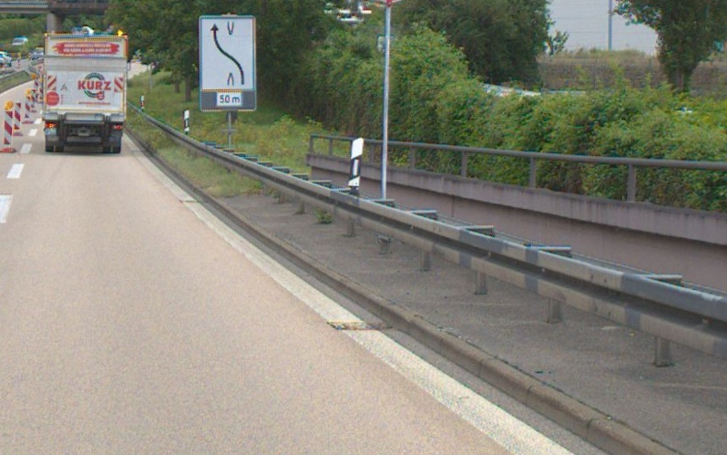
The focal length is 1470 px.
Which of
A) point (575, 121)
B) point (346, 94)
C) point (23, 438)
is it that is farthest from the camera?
point (346, 94)

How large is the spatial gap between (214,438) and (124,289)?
6.86 m

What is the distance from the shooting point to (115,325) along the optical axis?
11.7 metres

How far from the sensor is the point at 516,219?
15.5 metres

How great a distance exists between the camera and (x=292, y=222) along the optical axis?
21793mm

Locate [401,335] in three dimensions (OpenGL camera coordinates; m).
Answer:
(0.29, -0.80, -11.68)

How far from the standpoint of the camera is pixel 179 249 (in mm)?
18785

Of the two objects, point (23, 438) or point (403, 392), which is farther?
point (403, 392)

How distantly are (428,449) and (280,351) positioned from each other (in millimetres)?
3243

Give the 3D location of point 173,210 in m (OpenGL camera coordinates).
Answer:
(-3.31, 0.27, -25.53)

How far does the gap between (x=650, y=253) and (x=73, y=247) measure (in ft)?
28.8

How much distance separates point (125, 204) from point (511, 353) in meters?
17.3

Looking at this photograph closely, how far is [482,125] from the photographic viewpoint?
32.8 metres

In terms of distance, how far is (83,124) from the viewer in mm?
43376

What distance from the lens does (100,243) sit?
19207mm

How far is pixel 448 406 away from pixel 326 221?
1231 cm

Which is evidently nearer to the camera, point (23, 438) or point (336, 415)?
point (23, 438)

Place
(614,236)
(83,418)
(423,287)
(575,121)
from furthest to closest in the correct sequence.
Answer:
(575,121)
(423,287)
(614,236)
(83,418)

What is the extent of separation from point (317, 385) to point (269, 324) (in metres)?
2.86

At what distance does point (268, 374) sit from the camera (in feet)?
31.7

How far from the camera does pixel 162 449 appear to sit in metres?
7.33

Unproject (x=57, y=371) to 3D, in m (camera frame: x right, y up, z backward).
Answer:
(-1.99, -0.90, -9.52)
